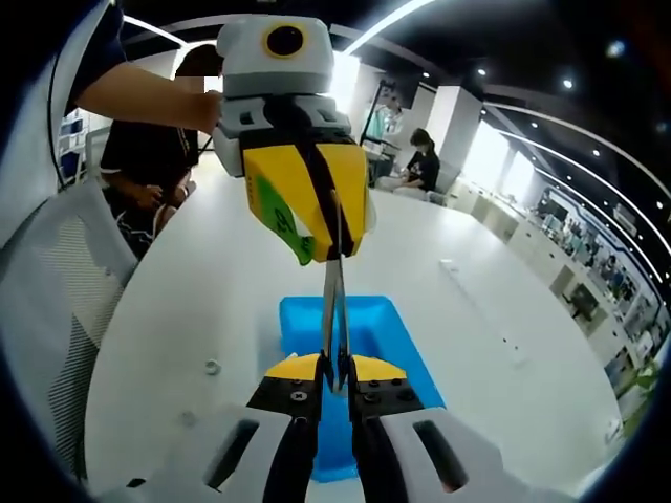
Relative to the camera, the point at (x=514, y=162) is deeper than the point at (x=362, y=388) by 3.568 m.
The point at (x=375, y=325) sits 0.250 m from the camera.
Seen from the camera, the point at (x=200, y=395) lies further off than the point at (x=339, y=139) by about 0.047 m.
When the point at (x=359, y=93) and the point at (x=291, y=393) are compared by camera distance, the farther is the point at (x=359, y=93).
